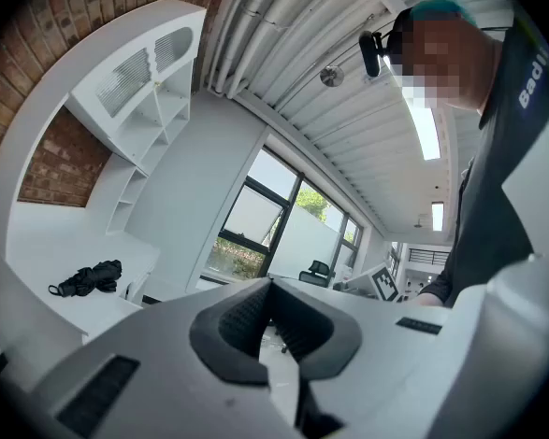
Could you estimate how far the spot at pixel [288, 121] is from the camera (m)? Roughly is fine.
1.9

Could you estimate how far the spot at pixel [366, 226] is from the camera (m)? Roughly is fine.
3.6

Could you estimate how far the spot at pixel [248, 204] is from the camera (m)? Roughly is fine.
2.1

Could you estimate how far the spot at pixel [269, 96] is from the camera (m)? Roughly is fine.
1.6

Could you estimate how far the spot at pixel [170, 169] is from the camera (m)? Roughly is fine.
1.2

